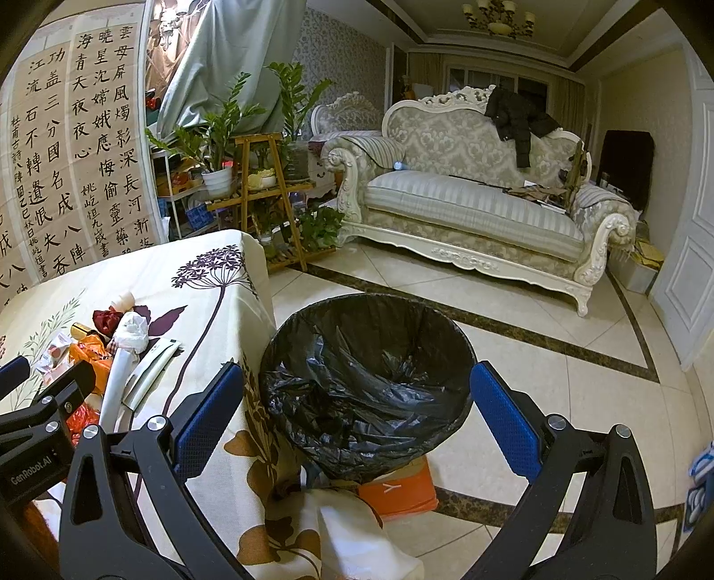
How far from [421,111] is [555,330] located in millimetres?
1745

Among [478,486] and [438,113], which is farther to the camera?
[438,113]

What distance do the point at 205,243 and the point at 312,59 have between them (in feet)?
10.19

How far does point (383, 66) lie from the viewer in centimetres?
352.6

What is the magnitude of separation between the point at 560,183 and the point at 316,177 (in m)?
2.04

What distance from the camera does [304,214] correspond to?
1482mm

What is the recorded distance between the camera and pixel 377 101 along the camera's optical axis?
12.203 ft

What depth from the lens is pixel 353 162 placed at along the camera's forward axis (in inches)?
57.15

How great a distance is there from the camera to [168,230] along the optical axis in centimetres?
98.8

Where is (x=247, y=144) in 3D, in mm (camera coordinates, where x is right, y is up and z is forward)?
(-481, 624, 1015)

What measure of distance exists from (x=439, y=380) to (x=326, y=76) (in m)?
3.52

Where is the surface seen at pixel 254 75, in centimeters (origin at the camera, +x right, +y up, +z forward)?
(-56.8, 117.0, 109.8)

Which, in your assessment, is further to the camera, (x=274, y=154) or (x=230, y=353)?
(x=274, y=154)

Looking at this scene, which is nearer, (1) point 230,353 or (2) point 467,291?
(1) point 230,353

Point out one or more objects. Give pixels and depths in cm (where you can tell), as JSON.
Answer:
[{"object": "chandelier", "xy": [499, 19]}, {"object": "ornate sofa", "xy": [472, 209], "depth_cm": 125.9}]

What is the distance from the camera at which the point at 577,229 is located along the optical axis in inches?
41.94

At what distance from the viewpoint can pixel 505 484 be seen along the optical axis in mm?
566

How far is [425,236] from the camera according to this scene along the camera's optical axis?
4.868ft
